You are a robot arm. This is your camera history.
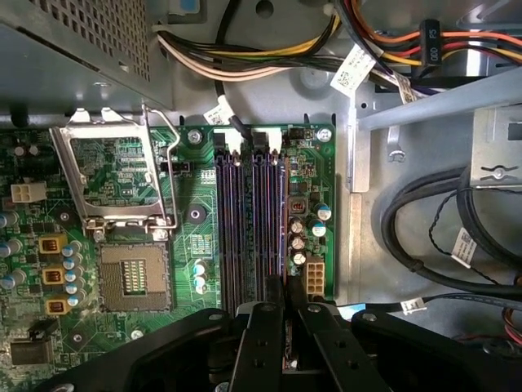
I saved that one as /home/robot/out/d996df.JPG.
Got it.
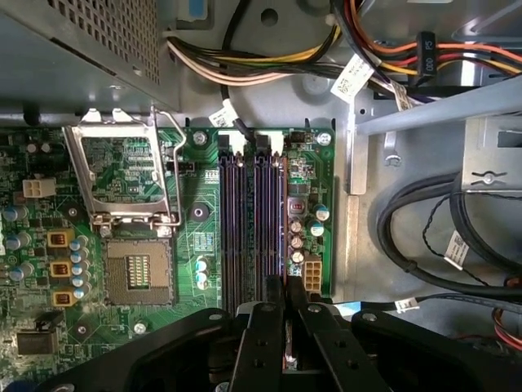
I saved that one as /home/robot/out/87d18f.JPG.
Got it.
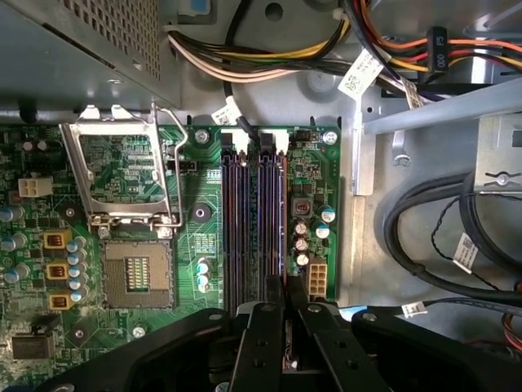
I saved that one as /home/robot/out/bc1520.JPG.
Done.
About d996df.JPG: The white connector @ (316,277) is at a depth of 0.18m.
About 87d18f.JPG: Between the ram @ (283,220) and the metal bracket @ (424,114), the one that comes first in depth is the metal bracket.
